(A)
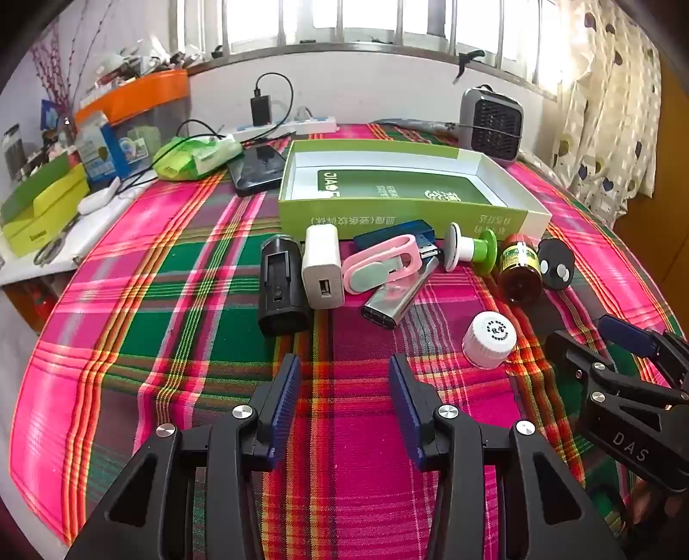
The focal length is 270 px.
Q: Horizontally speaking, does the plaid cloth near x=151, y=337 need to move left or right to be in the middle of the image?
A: right
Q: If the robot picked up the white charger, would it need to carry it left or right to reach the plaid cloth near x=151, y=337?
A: left
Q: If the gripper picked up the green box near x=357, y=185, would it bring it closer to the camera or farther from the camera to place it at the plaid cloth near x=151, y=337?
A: closer
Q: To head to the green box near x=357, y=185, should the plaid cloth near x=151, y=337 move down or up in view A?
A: up
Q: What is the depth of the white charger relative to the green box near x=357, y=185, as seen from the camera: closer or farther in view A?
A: closer
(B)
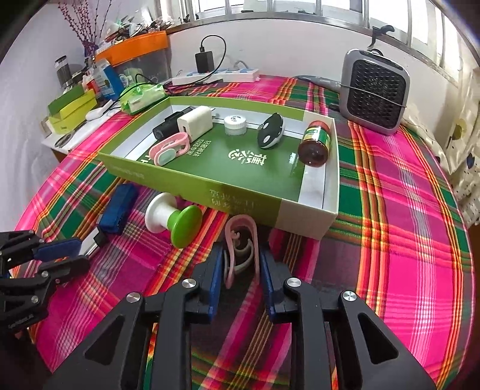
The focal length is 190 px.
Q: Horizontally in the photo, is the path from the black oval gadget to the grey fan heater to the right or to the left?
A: right
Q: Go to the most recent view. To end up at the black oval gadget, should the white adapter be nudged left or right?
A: right
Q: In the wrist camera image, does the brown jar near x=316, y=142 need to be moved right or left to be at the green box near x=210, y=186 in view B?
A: left
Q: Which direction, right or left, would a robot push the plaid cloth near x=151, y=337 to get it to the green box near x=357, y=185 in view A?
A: right
